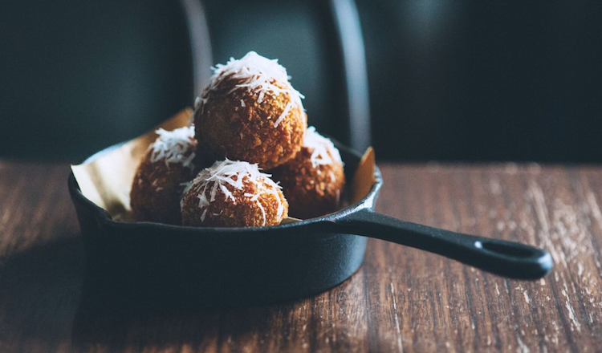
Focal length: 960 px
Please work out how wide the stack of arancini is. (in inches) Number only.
3.8
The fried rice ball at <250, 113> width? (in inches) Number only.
2.1
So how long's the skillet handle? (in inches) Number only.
3.7
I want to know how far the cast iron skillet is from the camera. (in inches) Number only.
17.0
